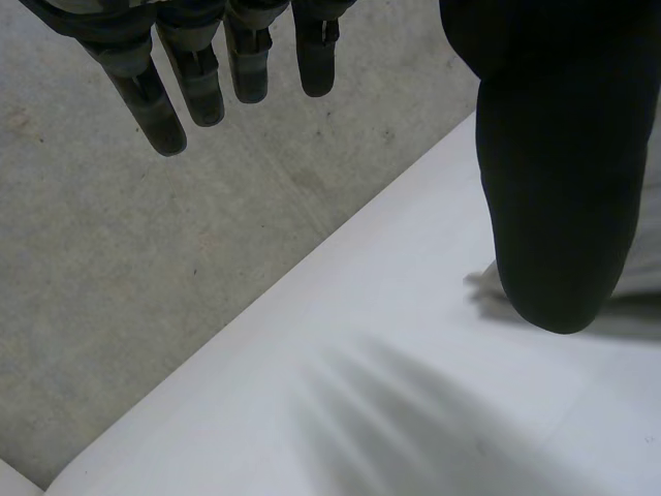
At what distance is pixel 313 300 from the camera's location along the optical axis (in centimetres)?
52.3

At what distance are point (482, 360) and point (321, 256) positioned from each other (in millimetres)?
420

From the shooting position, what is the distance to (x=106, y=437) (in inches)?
22.90

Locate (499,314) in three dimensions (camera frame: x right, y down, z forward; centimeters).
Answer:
(11.5, 4.3, 27.7)

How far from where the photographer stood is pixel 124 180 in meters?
0.60

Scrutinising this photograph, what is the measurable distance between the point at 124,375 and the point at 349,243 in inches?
15.66

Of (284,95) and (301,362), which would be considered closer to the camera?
(301,362)

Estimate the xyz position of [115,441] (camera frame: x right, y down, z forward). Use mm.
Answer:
(-294, 259, 545)

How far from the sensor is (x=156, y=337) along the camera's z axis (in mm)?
627

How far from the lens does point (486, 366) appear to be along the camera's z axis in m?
0.25

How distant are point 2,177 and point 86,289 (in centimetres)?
18.4

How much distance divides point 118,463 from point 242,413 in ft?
0.69

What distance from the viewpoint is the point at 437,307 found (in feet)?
1.10

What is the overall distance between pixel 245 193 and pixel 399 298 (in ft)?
1.22

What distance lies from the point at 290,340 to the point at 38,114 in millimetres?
467

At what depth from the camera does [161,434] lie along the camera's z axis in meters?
0.47

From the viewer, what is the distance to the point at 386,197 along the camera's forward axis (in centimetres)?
69.1

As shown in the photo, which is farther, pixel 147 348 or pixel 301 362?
pixel 147 348

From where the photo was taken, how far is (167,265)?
626 mm

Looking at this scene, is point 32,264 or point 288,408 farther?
point 32,264

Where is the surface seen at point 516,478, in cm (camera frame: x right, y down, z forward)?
(8.2, 10.1, 17.8)
